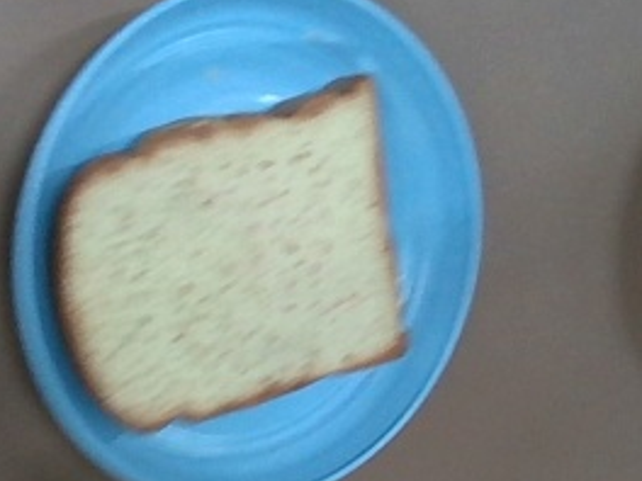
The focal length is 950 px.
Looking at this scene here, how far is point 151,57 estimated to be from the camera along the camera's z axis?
1.123 feet

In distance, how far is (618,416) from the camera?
0.529 m

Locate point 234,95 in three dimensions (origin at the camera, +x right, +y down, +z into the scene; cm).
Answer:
(-3.3, -5.4, 36.5)

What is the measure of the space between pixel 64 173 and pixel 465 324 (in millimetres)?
213

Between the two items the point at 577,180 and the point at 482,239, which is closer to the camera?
the point at 482,239

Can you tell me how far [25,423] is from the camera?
1.102 feet

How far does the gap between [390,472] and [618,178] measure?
0.609 ft

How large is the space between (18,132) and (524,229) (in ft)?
0.815

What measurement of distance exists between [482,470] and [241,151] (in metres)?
0.217

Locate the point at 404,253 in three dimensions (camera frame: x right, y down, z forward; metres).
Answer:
(0.035, 0.007, 0.420)

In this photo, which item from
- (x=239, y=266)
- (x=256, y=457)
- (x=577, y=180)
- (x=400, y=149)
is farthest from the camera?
(x=577, y=180)

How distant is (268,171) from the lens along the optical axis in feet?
1.201

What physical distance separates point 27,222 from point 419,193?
176 millimetres

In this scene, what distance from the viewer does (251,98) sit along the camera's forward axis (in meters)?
0.369

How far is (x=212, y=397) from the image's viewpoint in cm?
35.8

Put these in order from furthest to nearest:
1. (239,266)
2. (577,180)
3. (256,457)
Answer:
(577,180)
(256,457)
(239,266)

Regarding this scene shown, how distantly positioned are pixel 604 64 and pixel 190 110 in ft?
0.730

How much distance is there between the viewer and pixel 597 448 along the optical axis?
52.2cm

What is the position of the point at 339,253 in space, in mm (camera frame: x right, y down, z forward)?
(6, 6, 386)

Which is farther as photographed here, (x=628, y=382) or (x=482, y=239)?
(x=628, y=382)

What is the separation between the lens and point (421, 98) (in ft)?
1.356

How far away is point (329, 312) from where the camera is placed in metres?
0.387

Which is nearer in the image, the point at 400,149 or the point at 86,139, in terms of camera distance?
the point at 86,139
